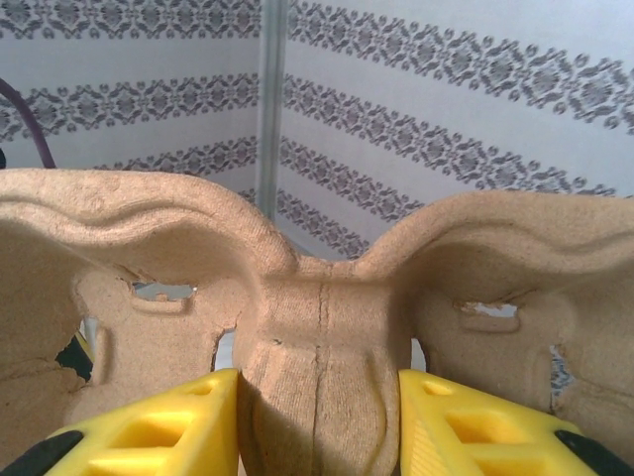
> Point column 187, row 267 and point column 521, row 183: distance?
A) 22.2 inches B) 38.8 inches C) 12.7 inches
A) 22.2 inches
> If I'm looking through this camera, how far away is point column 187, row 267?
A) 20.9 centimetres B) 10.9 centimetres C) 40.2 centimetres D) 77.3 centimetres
B) 10.9 centimetres
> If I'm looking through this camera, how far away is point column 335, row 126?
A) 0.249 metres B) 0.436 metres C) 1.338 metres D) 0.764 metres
D) 0.764 metres
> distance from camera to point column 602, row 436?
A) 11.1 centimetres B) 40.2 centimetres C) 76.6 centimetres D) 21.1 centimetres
A) 11.1 centimetres
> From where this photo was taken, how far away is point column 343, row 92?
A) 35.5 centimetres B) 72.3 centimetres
B) 72.3 centimetres
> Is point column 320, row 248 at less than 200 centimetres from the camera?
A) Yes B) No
A) Yes
